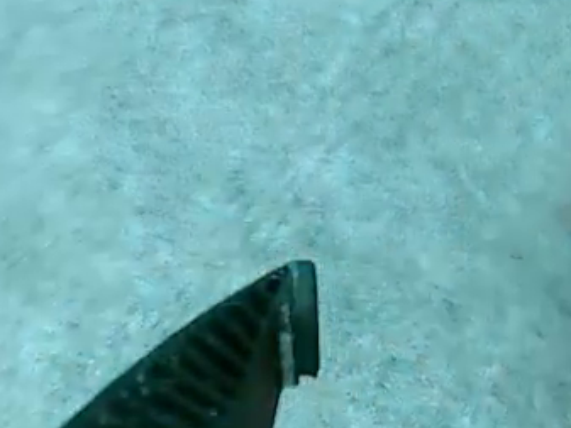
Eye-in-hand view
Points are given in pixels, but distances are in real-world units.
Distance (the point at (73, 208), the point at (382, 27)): 0.125 meters
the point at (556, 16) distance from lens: 0.260 meters
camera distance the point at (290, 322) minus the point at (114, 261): -0.154 meters
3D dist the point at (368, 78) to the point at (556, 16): 0.070 meters
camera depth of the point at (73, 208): 0.276 meters
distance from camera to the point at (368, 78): 0.265 meters
